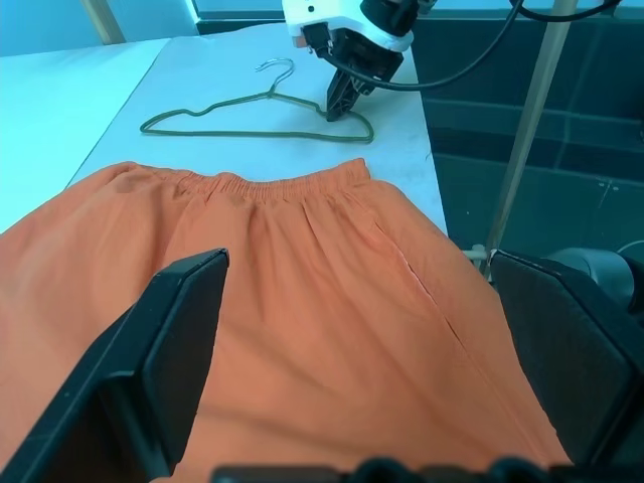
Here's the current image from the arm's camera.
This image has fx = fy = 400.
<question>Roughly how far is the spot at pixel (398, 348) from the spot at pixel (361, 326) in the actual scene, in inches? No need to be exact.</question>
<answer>Approximately 1in.</answer>
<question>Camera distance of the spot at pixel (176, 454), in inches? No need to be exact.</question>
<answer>The spot at pixel (176, 454) sits about 3in away.</answer>
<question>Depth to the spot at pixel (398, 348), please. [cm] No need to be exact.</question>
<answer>Roughly 25cm.</answer>
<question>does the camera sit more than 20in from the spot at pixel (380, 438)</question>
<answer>No</answer>
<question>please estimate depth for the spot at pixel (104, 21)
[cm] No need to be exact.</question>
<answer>About 76cm.</answer>
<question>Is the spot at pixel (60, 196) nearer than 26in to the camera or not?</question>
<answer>Yes</answer>
